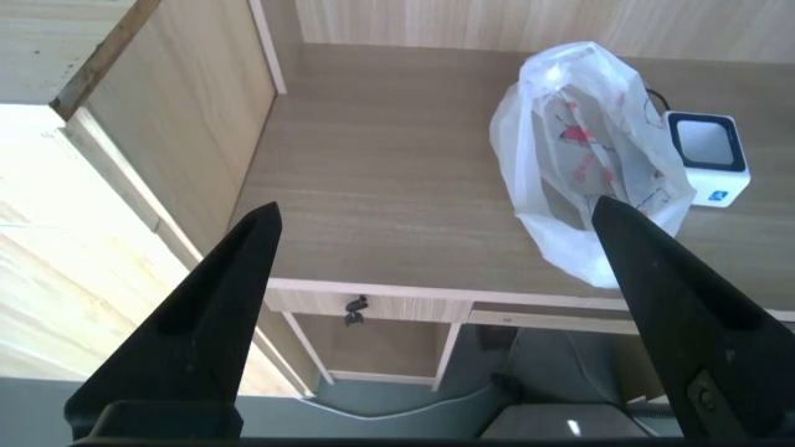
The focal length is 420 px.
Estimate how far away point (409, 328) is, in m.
1.041
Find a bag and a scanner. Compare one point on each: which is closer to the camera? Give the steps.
Bag: at (590, 148), depth ≈ 57.0 cm
Scanner: at (707, 155), depth ≈ 50.6 cm
Depths: 50.6 < 57.0
Answer: scanner
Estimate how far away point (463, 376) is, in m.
1.073
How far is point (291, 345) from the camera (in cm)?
80.6
